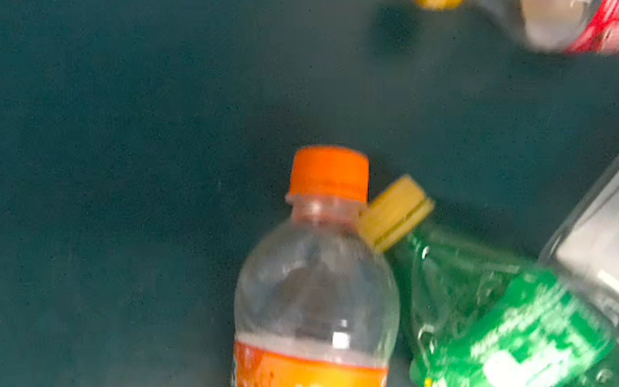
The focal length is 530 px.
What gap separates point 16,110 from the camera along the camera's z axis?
8.75 inches

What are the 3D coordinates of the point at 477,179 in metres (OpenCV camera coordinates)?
(0.073, -0.006, 0.258)

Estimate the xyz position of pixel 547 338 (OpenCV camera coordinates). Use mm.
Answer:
(84, 49, 216)

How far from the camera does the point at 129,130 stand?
9.10 inches

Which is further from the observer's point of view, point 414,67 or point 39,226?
point 414,67

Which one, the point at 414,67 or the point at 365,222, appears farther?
the point at 414,67

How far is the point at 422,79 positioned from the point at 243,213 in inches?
4.00

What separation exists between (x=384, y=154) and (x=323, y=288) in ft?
0.27

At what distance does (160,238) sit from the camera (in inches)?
9.07

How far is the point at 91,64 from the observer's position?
23.0 centimetres

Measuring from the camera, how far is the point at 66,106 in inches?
8.92

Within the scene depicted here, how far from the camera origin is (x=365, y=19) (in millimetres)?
255

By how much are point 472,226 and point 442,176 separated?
24 millimetres

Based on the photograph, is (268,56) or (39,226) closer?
(39,226)

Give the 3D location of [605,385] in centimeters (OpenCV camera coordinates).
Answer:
(10.4, 6.4, 21.8)

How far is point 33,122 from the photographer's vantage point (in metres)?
0.22

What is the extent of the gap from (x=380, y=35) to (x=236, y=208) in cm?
10.2

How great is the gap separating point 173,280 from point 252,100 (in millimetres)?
83

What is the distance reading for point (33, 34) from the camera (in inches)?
8.90

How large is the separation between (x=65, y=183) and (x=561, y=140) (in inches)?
8.94

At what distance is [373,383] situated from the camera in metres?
0.19
